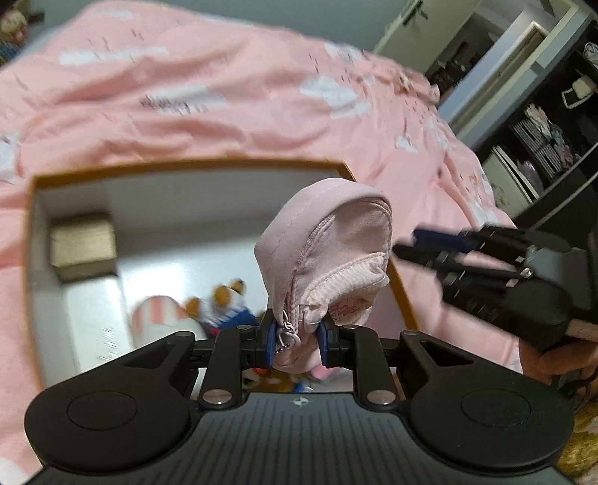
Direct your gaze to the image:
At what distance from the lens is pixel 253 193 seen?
271 millimetres

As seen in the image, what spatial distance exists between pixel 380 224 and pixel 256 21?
72.32 inches

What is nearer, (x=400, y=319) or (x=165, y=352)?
(x=165, y=352)

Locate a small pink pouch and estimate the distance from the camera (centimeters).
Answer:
(329, 257), 11.6 centimeters

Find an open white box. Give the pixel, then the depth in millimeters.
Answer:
[187, 172], 202 millimeters

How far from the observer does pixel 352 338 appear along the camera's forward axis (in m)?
0.101

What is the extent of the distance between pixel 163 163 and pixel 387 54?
2.030 meters

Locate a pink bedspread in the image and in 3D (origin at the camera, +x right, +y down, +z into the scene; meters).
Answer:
[187, 101], at (-0.175, -0.230, 0.367)

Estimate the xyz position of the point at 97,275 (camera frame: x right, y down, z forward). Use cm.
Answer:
(-17.3, 2.4, 19.2)

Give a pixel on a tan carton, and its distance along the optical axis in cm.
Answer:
(84, 244), 17.3 cm

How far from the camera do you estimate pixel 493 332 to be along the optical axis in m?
0.268

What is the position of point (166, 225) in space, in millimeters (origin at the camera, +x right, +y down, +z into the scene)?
(-135, -23, 260)

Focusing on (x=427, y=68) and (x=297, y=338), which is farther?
(x=427, y=68)

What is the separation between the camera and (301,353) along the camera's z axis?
0.130 m

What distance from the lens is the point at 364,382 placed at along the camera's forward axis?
0.066m

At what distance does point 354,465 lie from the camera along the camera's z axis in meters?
0.040

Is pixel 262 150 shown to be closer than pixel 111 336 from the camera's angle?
No

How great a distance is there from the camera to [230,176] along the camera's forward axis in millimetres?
231

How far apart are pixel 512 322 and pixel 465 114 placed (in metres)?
3.286

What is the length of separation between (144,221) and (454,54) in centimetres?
493.6

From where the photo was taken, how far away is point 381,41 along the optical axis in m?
1.470

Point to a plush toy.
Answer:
(224,302)
